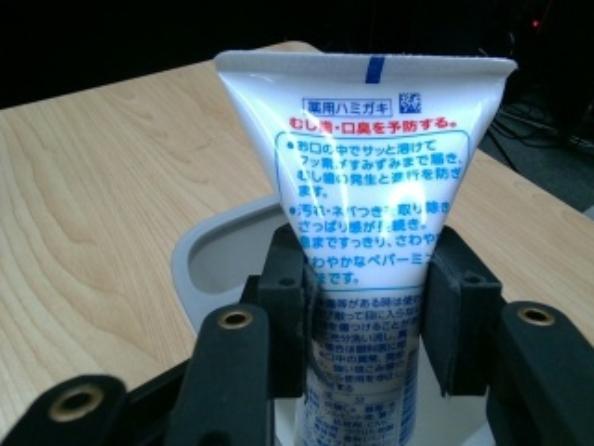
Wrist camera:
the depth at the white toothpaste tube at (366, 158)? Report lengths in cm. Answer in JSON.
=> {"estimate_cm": 8.1}
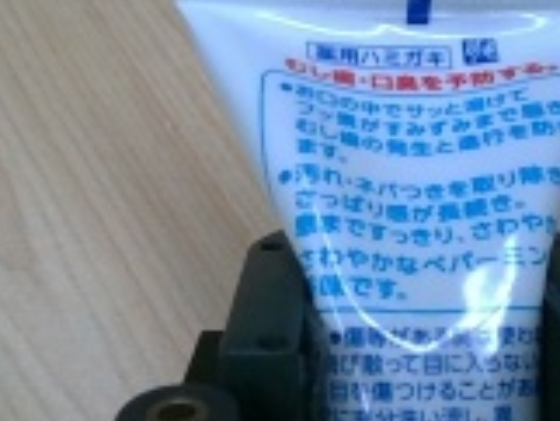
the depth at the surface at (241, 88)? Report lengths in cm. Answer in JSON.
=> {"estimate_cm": 8.9}
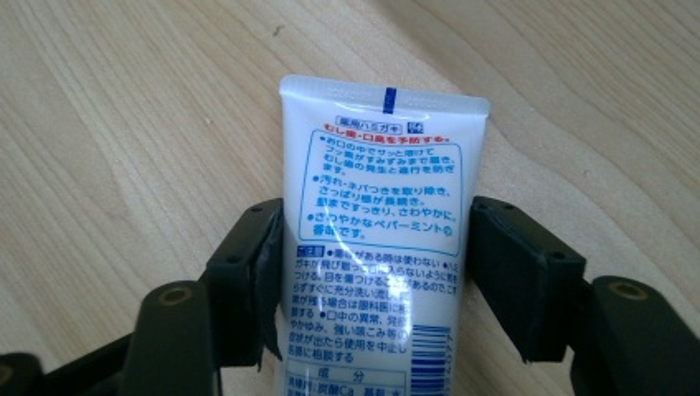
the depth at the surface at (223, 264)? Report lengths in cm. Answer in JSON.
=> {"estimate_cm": 6.4}
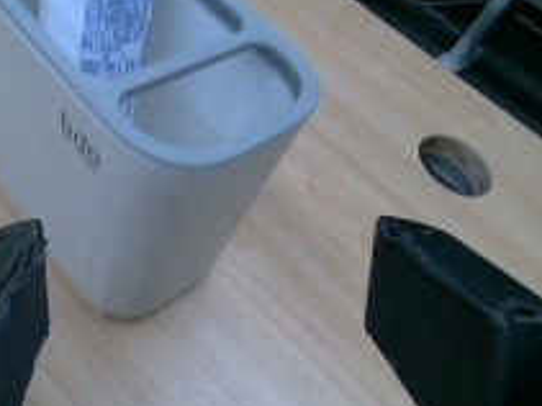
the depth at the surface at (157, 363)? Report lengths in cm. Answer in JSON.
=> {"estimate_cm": 22.9}
